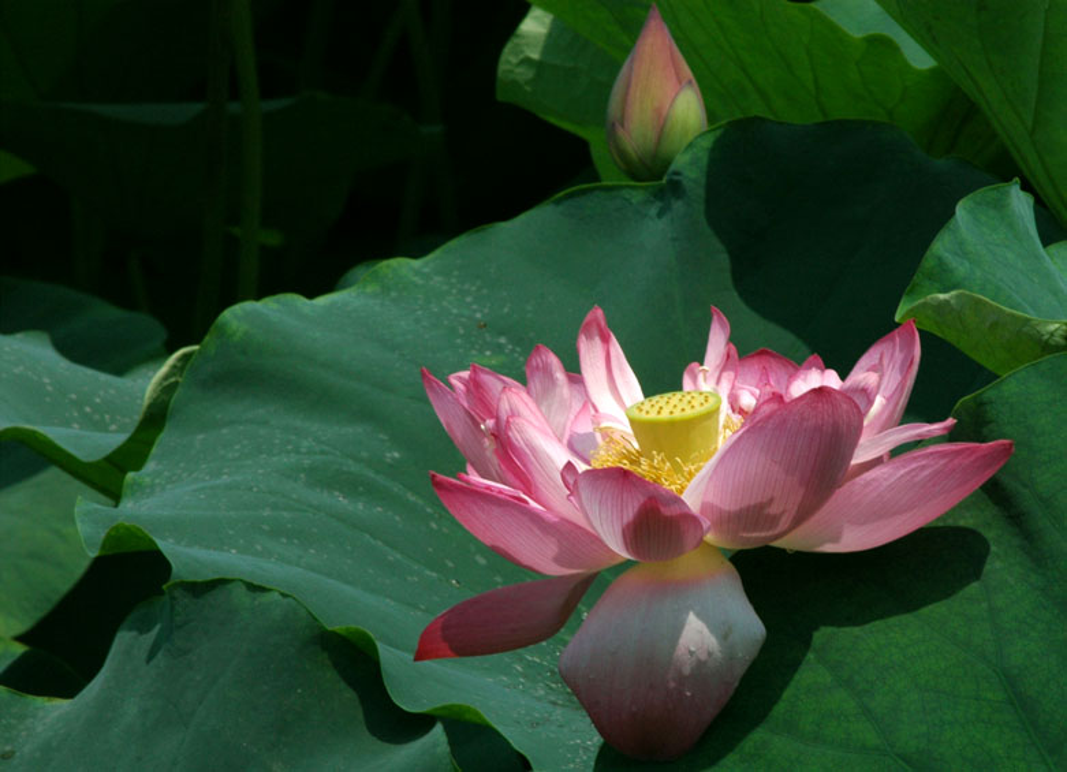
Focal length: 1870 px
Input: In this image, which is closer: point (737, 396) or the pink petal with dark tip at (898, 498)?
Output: The nearer one is the pink petal with dark tip at (898, 498).
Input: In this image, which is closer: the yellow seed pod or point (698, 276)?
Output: The nearer one is the yellow seed pod.
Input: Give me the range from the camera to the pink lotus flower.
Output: Estimated at 60 centimeters.
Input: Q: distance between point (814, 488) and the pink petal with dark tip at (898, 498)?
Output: Somewhere around 3 centimeters.
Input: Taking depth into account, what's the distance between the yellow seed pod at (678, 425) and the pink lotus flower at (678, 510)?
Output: approx 8 centimeters
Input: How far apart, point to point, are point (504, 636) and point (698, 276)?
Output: Roughly 28 centimeters in a straight line.
